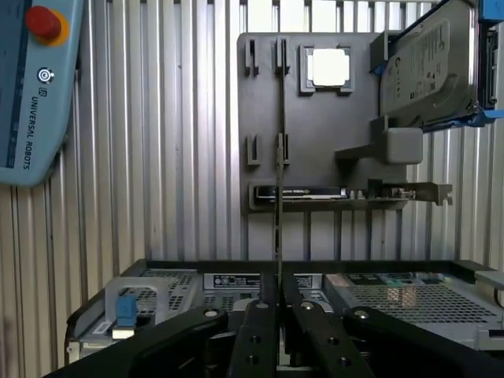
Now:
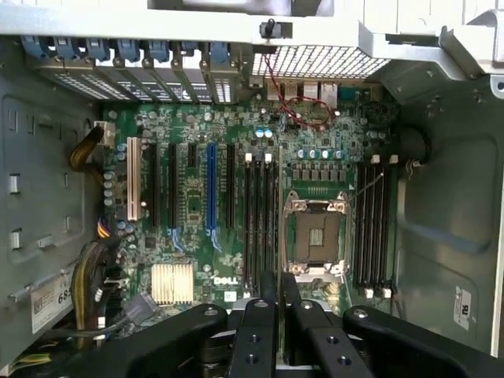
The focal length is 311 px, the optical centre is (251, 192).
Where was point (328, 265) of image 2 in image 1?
out of view
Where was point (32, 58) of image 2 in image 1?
hidden
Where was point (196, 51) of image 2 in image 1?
hidden
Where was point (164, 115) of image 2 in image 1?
hidden
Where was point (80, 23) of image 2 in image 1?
hidden
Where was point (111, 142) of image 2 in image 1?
hidden
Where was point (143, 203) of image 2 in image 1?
out of view
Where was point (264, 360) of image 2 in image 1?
on the gripper
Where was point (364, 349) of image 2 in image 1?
on the gripper
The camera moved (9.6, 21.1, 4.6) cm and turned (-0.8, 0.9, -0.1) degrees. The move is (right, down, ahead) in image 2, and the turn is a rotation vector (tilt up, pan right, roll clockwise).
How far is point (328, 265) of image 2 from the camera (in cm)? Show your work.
Match in image 1: out of view, so can't triangulate
Depth by eye ≈ 35.1 cm
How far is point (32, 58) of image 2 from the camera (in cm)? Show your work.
Match in image 1: hidden, so can't triangulate
Depth by eye ≈ 21.7 cm
